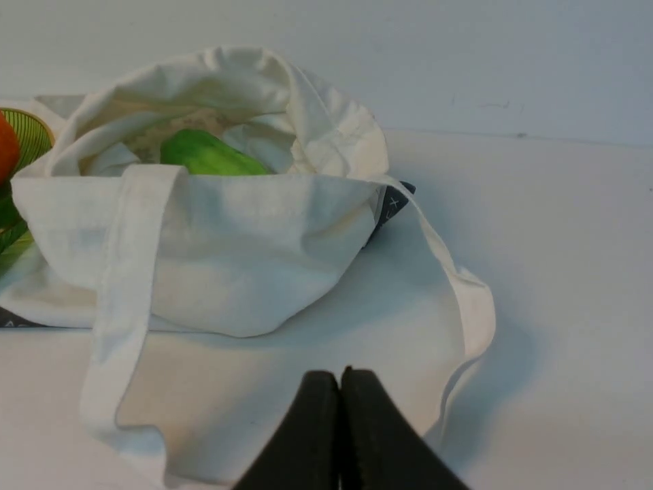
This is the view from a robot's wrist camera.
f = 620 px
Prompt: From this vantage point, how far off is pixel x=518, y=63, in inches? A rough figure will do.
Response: 21 inches

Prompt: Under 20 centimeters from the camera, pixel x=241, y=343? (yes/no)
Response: No

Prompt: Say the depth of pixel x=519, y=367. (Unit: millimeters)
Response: 345 millimeters

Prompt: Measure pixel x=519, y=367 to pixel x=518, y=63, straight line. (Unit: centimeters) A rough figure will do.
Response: 31 centimeters

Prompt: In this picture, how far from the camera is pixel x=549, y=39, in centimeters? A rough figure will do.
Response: 53 centimeters

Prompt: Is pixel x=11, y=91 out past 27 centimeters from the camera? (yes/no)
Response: Yes

